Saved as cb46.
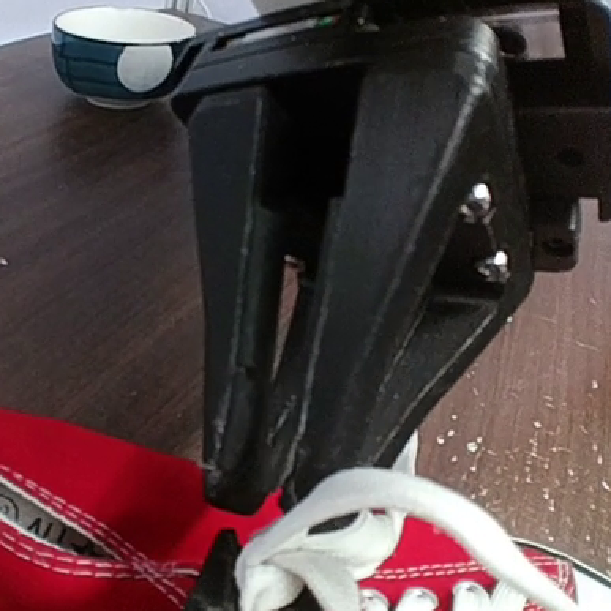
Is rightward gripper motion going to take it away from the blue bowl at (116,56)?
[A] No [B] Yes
B
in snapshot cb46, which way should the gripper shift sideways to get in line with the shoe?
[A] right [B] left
B
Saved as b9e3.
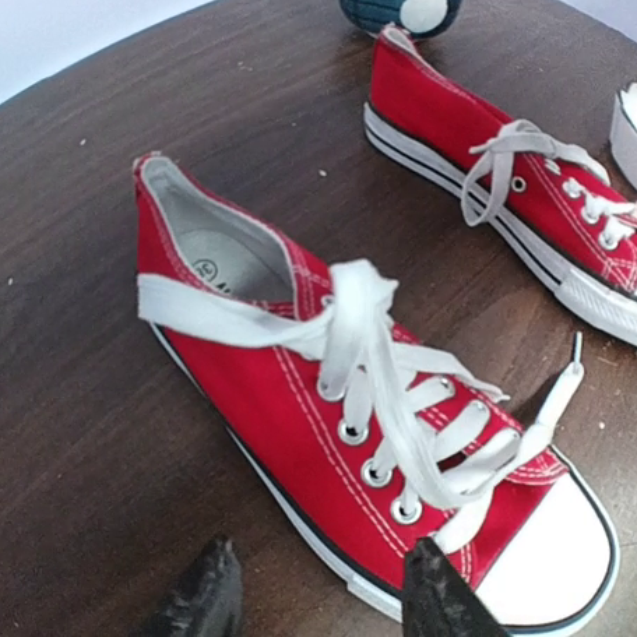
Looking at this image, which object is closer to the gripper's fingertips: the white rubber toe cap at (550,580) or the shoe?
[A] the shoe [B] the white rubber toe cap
B
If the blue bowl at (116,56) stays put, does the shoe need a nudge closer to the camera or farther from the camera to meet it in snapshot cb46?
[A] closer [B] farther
B
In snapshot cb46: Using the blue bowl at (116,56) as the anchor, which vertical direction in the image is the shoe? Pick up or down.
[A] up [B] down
B
